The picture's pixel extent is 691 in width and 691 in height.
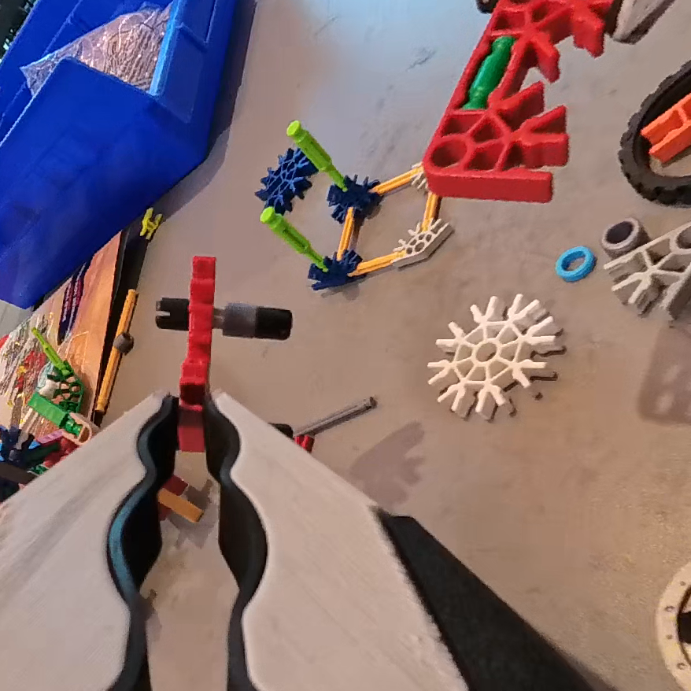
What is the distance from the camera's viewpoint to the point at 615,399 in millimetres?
179

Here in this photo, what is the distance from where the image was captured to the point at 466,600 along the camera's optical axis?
8.2 centimetres

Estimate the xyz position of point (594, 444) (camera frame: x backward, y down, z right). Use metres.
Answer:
(-0.176, 0.028, 0.060)

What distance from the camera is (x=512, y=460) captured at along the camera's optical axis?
187 mm

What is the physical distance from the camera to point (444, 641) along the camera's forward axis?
0.07 meters

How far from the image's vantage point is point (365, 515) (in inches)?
3.80

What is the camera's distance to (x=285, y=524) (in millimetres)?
91

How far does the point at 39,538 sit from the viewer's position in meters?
0.08

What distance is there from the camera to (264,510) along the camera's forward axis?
0.307ft

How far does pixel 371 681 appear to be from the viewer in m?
0.07
